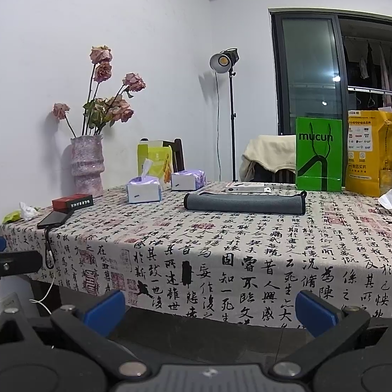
The z-distance from the camera to the point at 364,65 is 266.1 cm.
The distance between the lens and the point at 227,69 is 197.0 cm.
The point at 299,286 appears at a camera distance of 32.9 cm.
Depth-wise, of the point at 229,246 and the point at 74,319, the nearer is the point at 74,319.
The segment joining the point at 246,282 and the point at 227,69 has a length of 199.6 cm.
The distance between the lens and the point at 246,282 is 35.9 cm.
Looking through the camera, the point at 24,290 is about 73.0 cm away.
